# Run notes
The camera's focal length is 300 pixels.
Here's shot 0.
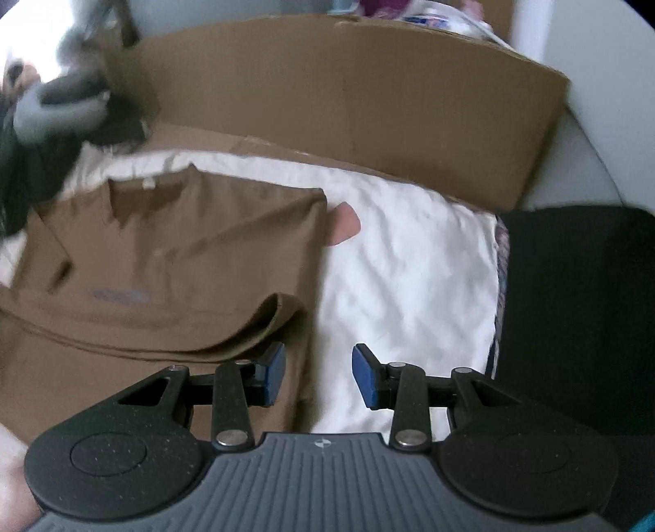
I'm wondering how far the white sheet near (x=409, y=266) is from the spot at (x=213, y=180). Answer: Roughly 10.5 in in a straight line.
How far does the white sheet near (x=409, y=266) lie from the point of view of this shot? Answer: The white sheet near (x=409, y=266) sits about 11.2 in away.
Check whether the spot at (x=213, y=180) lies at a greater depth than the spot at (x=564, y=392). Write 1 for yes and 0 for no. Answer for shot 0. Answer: 1
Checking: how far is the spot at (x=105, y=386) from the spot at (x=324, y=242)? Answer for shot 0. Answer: approx 10.8 in
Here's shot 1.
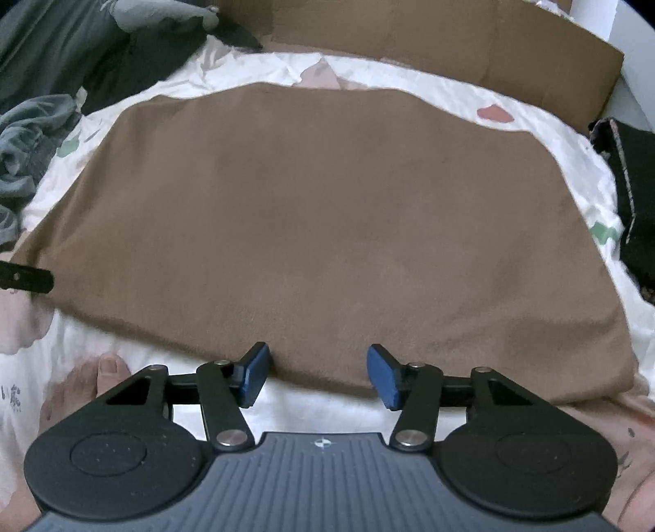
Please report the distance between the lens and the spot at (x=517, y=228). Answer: I'd say 8.6 in.
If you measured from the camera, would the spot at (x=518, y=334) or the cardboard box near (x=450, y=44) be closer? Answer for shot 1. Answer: The spot at (x=518, y=334), it seems.
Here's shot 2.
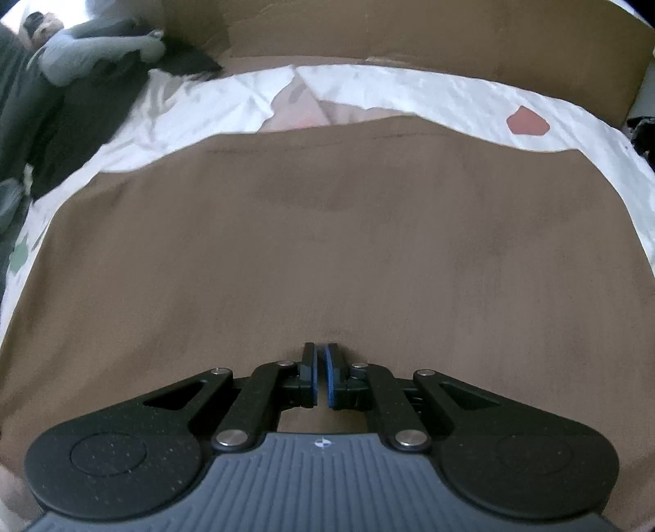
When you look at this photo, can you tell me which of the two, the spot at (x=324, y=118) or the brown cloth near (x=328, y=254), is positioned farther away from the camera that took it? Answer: The spot at (x=324, y=118), by depth.
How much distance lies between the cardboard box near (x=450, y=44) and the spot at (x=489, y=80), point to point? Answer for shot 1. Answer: The distance is about 3.8 in.
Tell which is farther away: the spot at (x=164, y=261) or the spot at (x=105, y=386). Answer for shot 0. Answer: That would be the spot at (x=164, y=261).
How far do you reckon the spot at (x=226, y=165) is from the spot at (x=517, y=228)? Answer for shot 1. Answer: Just about 10.5 in.
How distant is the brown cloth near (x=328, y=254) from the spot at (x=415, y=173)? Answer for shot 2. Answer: I get 3.6 in.
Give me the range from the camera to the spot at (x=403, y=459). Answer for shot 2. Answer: Looks like 1.9 in.
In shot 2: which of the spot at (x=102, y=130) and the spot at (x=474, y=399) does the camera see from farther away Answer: The spot at (x=102, y=130), it's more distant.
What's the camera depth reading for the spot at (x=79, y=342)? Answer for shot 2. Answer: The depth is 6.9 in.
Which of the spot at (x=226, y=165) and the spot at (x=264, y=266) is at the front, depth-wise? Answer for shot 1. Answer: That's the spot at (x=264, y=266).
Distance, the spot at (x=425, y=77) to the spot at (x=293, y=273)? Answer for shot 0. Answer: Straight line: 9.2 in.
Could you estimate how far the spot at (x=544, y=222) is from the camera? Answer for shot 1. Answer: About 8.5 in from the camera.
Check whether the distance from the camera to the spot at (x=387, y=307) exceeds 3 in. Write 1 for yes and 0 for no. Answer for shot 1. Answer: 1
